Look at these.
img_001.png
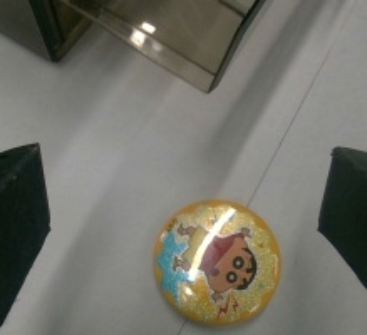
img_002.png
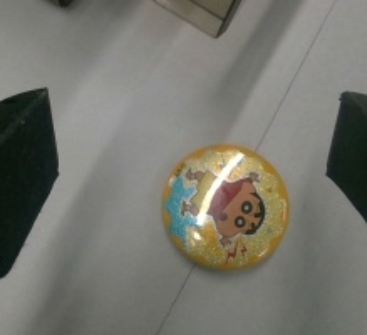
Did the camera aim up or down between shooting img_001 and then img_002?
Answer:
down
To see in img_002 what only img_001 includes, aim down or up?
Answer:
up
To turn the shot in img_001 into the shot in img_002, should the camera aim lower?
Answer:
yes
